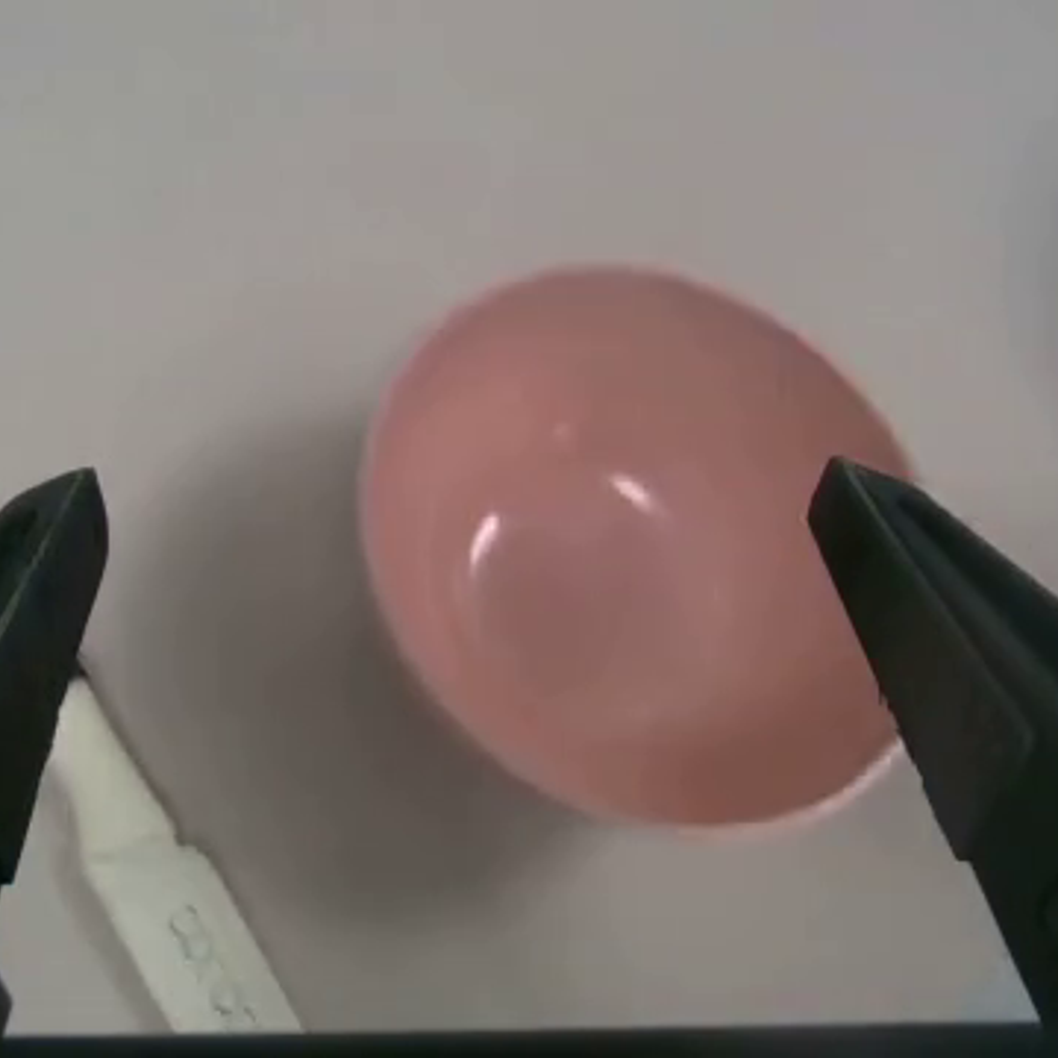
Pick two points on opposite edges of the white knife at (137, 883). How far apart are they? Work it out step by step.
Actual size ≈ 2.5 cm
Opposite edges: (104, 902), (196, 850)
Apparent size = √((196 − 104)² + (902 − 850)²) = 106 px
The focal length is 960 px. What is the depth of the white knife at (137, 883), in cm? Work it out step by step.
Depth = focal length × actual size / apparent size = 960 × 2.5 / 106 = 22.6 cm
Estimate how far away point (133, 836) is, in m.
0.23
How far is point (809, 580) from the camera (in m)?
0.27
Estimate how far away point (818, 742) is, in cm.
23.7
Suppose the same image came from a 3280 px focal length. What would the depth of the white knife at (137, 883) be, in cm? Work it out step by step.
Depth = focal length × actual size / apparent size = 3280 × 2.5 / 106 = 77.4 cm
